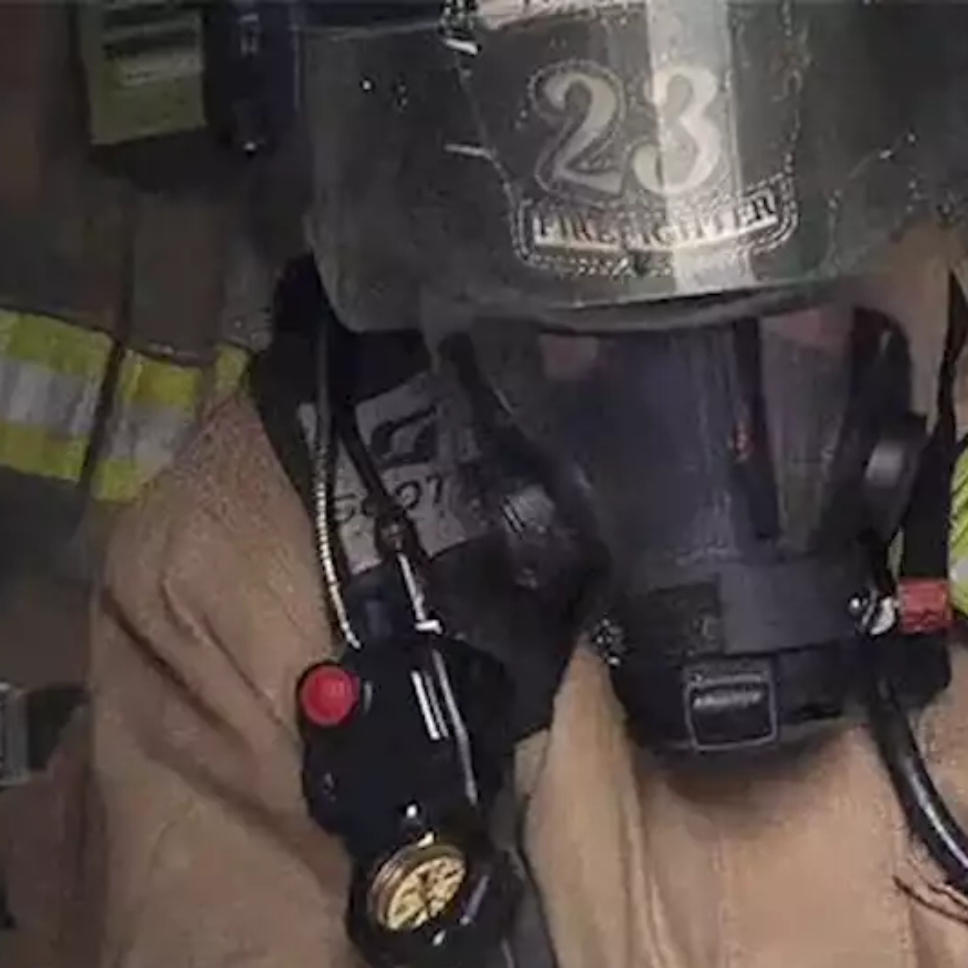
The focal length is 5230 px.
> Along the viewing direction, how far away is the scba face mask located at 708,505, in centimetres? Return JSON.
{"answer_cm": 185.2}
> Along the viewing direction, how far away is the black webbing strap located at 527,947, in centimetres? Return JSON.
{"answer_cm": 187.4}
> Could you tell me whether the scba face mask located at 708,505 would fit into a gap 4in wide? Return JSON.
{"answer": false}
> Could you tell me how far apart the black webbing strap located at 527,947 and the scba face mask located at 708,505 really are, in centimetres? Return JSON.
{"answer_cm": 17.2}
